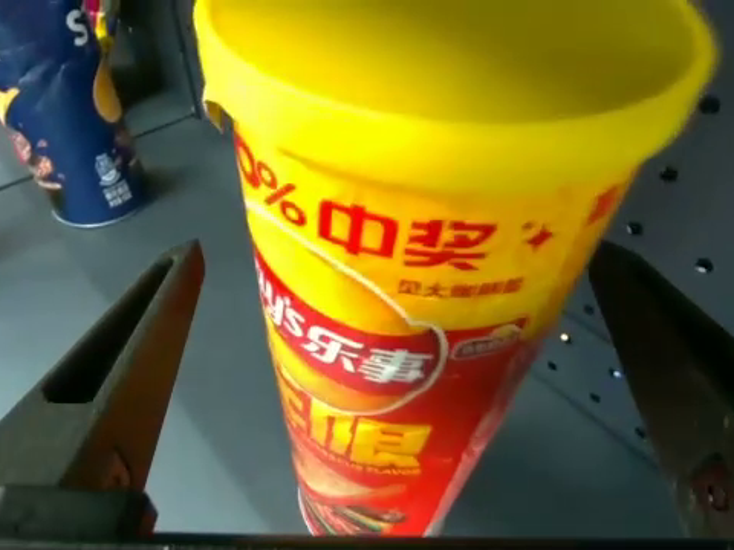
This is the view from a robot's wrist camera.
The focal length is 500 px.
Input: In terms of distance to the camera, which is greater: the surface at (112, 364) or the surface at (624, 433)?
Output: The surface at (624, 433), by depth.
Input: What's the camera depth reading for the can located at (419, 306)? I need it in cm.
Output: Close to 6.9 cm.
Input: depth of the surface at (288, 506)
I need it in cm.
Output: Roughly 22.4 cm from the viewpoint.
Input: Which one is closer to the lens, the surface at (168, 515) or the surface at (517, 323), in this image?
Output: That's the surface at (517, 323).
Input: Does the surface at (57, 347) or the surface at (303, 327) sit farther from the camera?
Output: The surface at (57, 347) is the more distant one.
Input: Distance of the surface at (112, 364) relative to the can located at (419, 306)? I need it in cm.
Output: My estimate is 5.6 cm.
